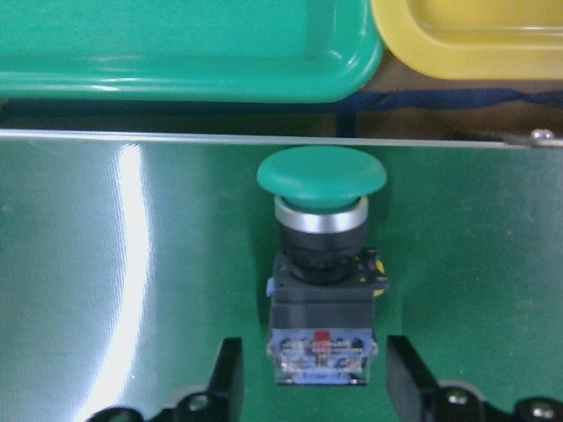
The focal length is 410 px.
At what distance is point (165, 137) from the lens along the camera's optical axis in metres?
0.144

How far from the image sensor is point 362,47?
178mm

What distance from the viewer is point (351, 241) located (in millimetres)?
130

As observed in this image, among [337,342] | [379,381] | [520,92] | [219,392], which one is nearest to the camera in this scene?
[219,392]

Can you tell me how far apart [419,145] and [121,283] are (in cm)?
12.2

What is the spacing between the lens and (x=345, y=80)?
18.0 centimetres

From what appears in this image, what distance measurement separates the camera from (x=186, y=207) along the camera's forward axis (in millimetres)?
149

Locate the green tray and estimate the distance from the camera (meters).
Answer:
(176,80), 0.182 meters

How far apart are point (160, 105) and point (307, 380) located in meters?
0.148

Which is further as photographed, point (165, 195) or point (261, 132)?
point (261, 132)

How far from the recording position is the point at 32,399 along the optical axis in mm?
173

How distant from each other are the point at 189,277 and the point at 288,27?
0.415 feet

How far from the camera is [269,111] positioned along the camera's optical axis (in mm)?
208

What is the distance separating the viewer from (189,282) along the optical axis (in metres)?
0.157

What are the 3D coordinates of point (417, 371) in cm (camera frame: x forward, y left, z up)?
(12.5, -4.1, -4.9)

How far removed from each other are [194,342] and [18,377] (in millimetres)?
78

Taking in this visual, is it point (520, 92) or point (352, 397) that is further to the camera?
point (520, 92)

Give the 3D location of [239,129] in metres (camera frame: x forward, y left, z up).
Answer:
(0.211, 0.022, 0.042)
